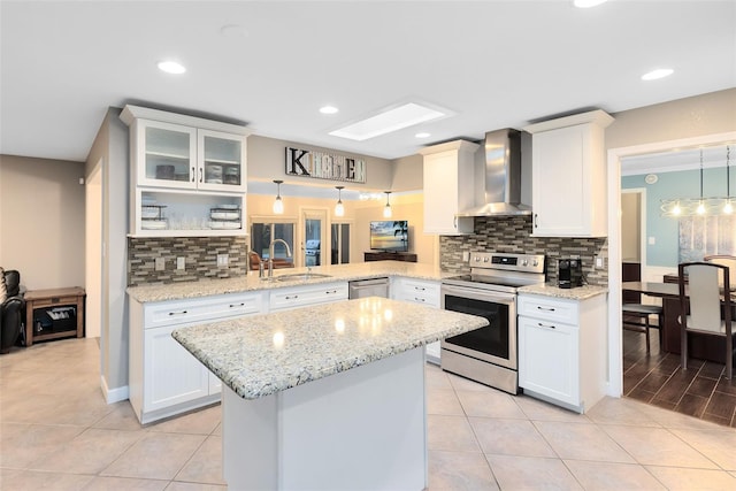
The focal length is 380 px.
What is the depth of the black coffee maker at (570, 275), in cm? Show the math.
Edge pixels: (570, 257), (570, 288)
Physical span ~ 25.7 cm
Span in the image = 288 - 257 = 31 px
Depth = focal length * physical span / span in the image = 380 * 25.7 / 31 = 315.0 cm
